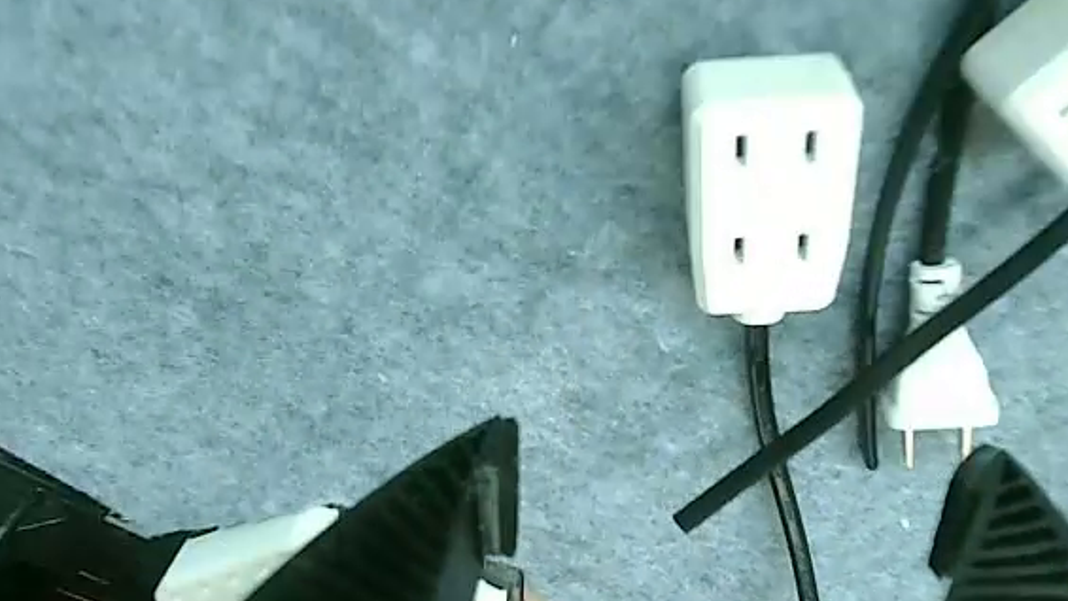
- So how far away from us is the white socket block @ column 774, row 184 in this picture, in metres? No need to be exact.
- 0.16 metres, roughly.
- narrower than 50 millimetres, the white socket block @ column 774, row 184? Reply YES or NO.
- YES
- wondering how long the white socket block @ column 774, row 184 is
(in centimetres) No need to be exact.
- Maybe 5 centimetres.
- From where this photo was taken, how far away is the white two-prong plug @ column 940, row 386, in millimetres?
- Estimated at 188 millimetres.
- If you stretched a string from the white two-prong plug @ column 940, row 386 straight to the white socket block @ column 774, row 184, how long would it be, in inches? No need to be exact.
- Looks like 3 inches.
